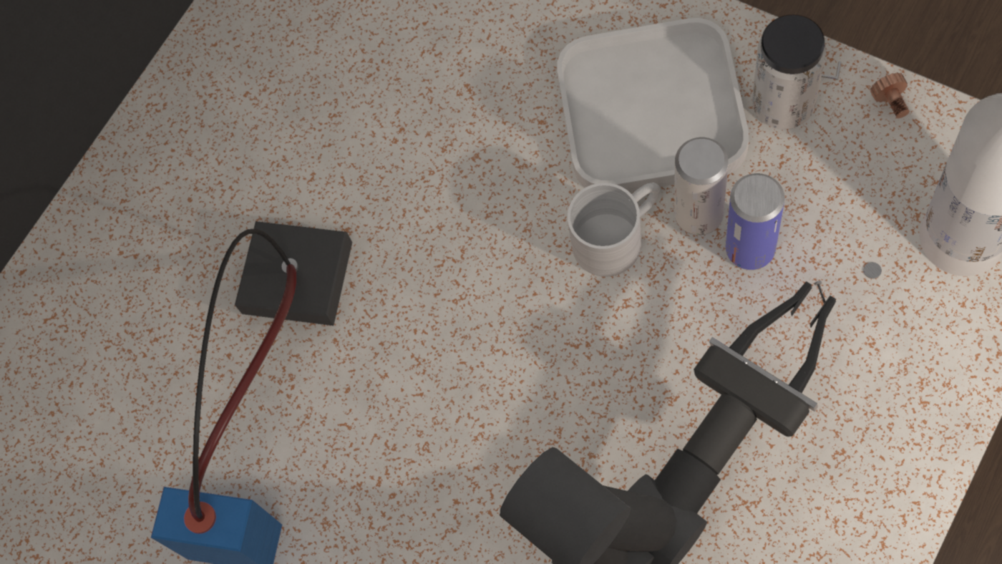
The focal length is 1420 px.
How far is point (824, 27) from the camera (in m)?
2.37
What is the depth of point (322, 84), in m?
1.65
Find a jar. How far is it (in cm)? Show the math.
Pixel: (788, 71)
Edges: (756, 67), (821, 76)
Size in pixels = sqrt((821 - 756)^2 + (76 - 67)^2) = 66 px
Real size: about 6.7 cm
Distance = focal length * real size / size in pixels = 1420 * 6.7 / 66 = 144.2 cm
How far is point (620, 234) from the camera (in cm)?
153.8
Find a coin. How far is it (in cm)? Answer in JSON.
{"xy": [872, 270], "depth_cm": 149.4}
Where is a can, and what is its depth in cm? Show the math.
Pixel: (754, 220)
Edges: (728, 219), (780, 224)
Size in pixels = sqrt((780 - 728)^2 + (224 - 219)^2) = 52 px
Real size: about 5.1 cm
Distance = focal length * real size / size in pixels = 1420 * 5.1 / 52 = 139.3 cm
